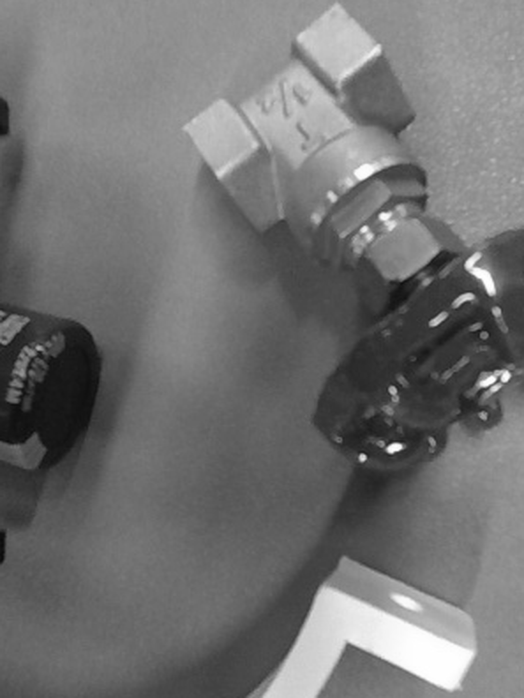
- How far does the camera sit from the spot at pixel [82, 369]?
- 136 mm.
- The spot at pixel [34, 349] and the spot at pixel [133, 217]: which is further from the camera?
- The spot at pixel [133, 217].
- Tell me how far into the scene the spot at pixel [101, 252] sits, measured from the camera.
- 147 mm.
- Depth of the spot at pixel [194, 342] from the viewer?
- 141 mm.
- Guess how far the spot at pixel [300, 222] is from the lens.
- 116 mm.
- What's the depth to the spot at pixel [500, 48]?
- 134 mm.
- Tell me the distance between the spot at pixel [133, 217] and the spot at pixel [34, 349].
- 40 mm.
